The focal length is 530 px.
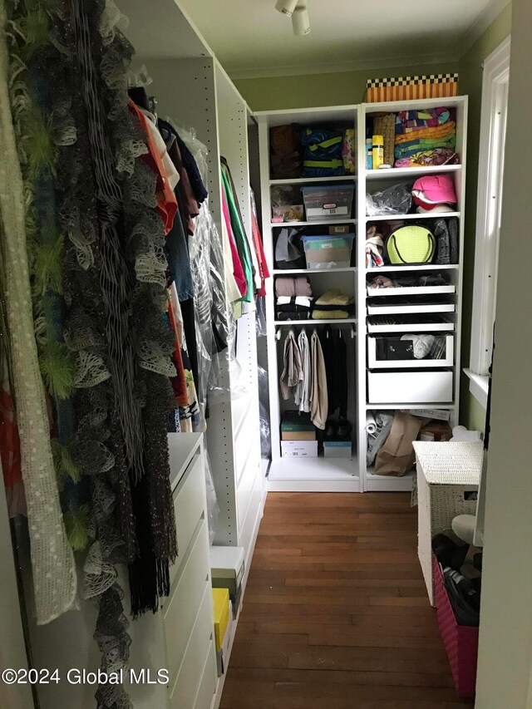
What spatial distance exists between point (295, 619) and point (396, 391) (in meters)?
1.42

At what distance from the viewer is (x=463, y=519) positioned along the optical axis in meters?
2.11

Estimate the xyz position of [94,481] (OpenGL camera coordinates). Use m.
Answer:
(-0.32, -0.24, -1.00)

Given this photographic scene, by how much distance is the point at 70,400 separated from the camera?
3.22ft

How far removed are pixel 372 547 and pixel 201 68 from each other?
7.50 ft

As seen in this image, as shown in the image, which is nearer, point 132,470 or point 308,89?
point 132,470

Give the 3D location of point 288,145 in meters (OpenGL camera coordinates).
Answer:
(0.13, 1.21, -3.11)

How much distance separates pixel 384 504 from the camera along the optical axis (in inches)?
123

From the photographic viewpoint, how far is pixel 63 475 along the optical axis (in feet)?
3.27

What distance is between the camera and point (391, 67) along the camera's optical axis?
10.3 feet

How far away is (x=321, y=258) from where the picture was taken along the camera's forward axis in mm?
3182

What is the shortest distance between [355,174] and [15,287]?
2.53m

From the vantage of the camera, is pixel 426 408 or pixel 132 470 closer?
pixel 132 470

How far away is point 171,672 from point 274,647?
949 millimetres

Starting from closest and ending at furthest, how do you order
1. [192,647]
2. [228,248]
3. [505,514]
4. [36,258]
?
[36,258] → [505,514] → [192,647] → [228,248]

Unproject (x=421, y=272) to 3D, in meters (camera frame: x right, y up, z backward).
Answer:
(0.91, 0.48, -3.13)

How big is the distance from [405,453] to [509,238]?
2.23 meters

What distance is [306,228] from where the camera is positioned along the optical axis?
3.29m

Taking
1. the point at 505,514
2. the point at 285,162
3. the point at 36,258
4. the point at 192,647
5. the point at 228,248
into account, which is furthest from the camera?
the point at 285,162

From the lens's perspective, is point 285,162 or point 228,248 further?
point 285,162

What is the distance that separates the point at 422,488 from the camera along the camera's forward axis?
2406mm

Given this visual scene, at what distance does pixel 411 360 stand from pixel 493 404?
181cm

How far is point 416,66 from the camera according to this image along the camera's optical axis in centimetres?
310
